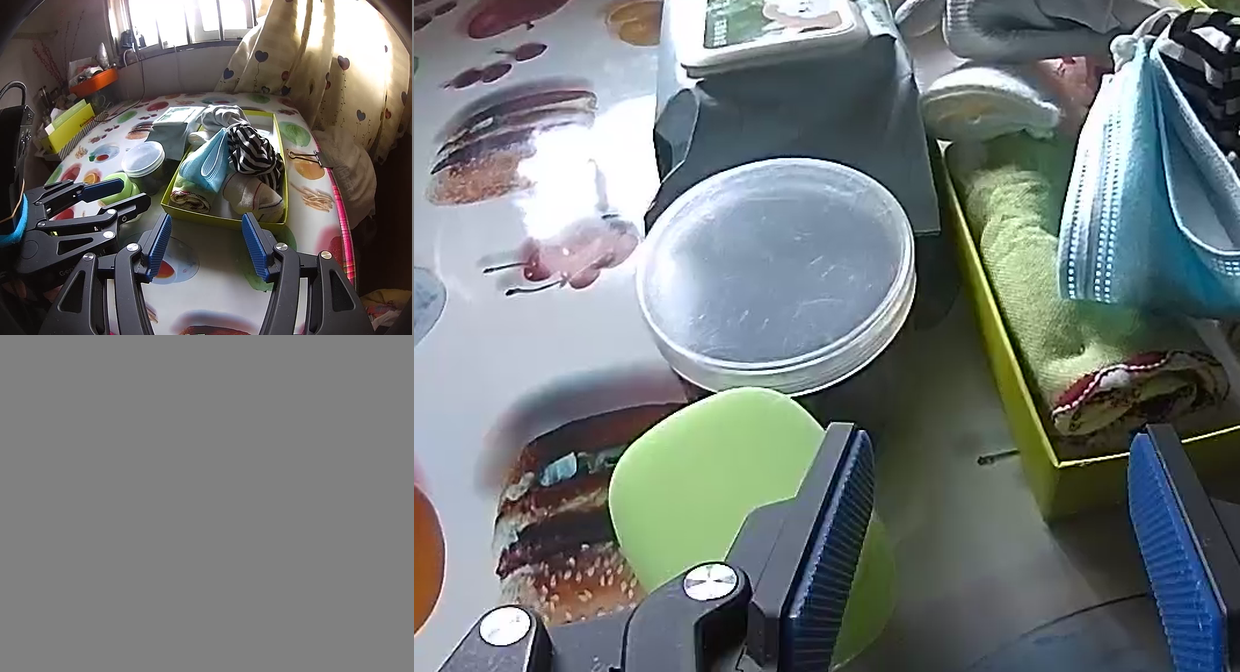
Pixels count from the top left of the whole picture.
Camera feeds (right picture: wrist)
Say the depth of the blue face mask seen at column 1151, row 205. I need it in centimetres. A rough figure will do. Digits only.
16
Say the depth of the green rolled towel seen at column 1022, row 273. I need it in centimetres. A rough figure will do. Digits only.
19
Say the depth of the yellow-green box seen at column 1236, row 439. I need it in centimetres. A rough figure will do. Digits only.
16
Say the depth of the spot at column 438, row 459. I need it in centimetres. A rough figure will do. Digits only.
22
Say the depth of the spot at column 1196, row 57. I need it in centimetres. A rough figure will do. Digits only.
18
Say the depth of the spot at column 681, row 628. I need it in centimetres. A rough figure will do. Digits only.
8
